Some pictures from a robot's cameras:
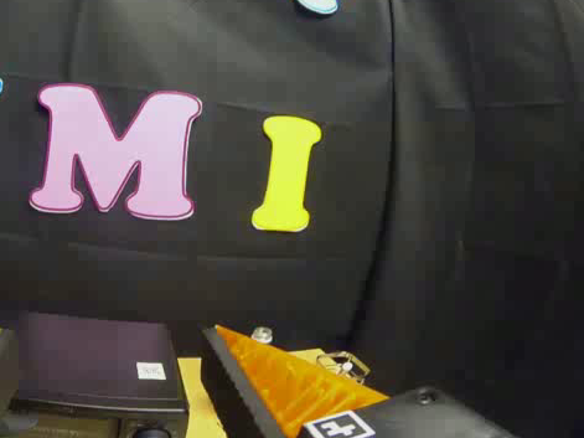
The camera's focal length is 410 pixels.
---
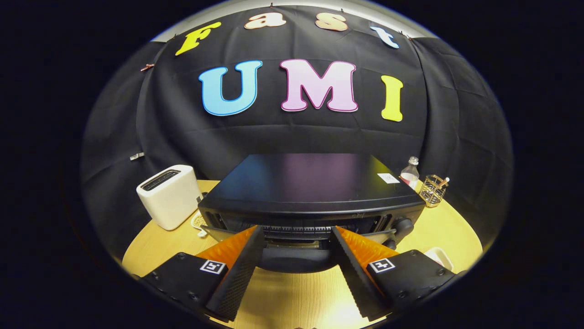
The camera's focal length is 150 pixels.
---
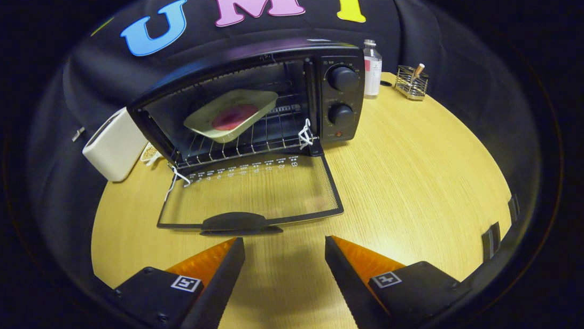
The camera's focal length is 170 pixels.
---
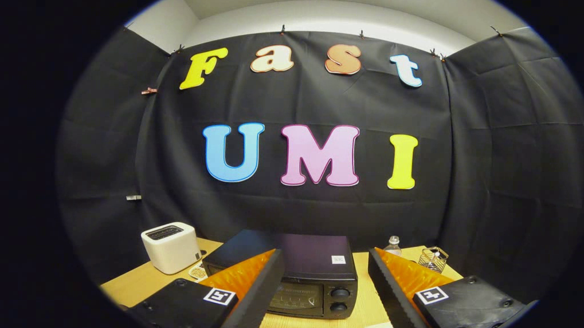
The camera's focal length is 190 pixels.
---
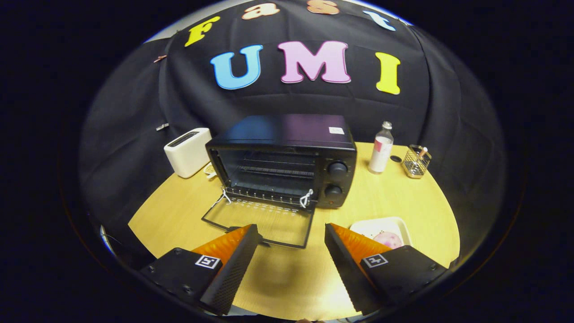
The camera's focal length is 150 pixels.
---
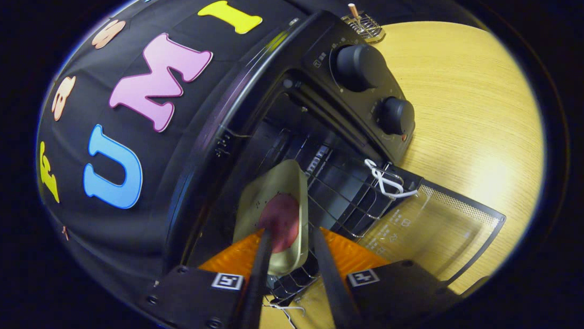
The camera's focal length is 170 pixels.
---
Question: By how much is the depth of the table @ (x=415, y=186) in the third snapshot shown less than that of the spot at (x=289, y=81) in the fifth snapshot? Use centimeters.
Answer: 40.6 cm

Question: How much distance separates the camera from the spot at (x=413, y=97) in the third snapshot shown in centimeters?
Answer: 38.9 cm

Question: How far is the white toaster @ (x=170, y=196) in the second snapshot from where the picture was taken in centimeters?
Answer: 29.8 cm

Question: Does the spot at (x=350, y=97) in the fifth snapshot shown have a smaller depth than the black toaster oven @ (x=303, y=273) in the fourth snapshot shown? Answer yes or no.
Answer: No

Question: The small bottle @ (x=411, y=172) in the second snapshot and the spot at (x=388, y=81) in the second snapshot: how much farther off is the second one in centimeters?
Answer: 20.8 cm

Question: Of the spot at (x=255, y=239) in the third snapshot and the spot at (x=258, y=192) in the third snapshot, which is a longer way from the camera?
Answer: The spot at (x=258, y=192) in the third snapshot

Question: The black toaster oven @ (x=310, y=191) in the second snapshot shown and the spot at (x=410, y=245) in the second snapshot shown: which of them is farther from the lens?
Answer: The spot at (x=410, y=245) in the second snapshot shown

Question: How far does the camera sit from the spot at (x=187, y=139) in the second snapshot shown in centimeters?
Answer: 60.0 cm

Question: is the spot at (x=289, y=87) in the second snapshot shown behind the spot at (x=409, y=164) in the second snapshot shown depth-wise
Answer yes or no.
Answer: Yes

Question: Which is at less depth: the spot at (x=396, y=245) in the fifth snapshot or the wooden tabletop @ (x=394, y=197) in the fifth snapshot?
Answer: The spot at (x=396, y=245) in the fifth snapshot

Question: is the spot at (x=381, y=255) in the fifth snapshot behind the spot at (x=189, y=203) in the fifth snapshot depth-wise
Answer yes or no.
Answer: No

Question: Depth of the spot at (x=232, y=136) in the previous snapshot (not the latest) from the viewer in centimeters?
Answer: 32.9 cm

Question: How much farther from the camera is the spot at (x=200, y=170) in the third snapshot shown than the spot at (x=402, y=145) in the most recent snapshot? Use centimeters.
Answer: 14.3 cm

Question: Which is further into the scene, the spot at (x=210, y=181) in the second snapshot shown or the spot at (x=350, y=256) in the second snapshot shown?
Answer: The spot at (x=210, y=181) in the second snapshot shown

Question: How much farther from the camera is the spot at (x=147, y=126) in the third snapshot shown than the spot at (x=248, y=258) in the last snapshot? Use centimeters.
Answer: 9.5 cm

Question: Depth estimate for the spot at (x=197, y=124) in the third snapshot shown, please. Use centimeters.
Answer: 25.8 cm

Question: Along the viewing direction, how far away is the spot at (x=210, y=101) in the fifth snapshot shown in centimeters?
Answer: 70.6 cm

